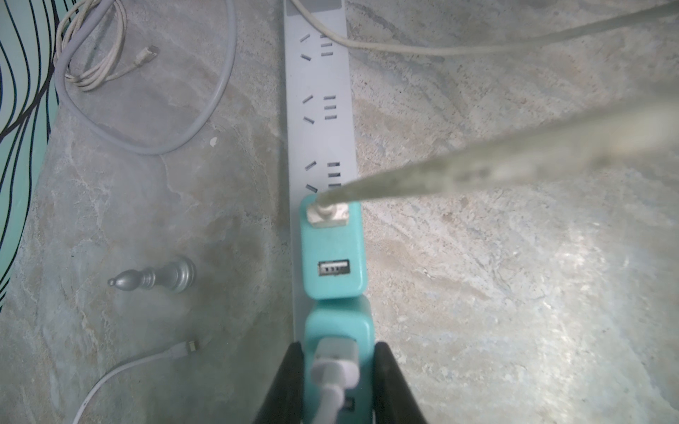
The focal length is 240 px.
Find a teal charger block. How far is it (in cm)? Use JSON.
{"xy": [333, 245], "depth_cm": 8.6}
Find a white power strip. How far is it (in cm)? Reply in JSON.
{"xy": [321, 143], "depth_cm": 14.8}
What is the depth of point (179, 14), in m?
0.248
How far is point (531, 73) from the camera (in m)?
0.152
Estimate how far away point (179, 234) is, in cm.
21.7
